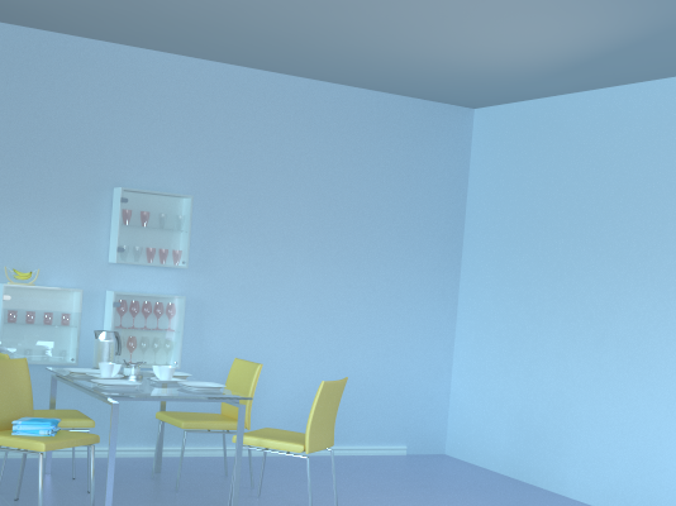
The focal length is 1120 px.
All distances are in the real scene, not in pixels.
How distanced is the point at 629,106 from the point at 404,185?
5.92ft

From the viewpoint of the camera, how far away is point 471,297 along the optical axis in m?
7.90

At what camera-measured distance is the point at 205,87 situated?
282 inches

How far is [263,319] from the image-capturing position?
737 centimetres

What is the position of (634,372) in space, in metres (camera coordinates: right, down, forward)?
(1.67, 0.67, 6.22)

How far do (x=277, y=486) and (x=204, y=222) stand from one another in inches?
70.8

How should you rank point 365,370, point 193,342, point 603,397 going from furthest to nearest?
point 365,370
point 193,342
point 603,397

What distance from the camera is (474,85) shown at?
7167 mm

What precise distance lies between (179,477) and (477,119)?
3496mm

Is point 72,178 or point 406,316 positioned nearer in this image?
point 72,178

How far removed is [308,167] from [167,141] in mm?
970

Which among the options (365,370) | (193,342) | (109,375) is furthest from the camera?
(365,370)

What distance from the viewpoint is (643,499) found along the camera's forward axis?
6050mm

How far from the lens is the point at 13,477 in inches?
239

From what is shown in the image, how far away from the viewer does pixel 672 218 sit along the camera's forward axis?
239 inches

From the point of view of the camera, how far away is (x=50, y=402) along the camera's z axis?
622cm

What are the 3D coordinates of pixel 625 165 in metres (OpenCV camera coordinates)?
(1.68, -0.51, 6.51)

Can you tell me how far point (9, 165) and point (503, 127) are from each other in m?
3.24

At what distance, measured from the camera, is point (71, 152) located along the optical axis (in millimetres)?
6780

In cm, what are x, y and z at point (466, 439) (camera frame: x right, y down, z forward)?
(90, 131, 779)

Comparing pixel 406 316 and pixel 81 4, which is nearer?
pixel 81 4

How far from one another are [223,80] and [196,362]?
1791mm

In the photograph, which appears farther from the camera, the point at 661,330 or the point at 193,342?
the point at 193,342
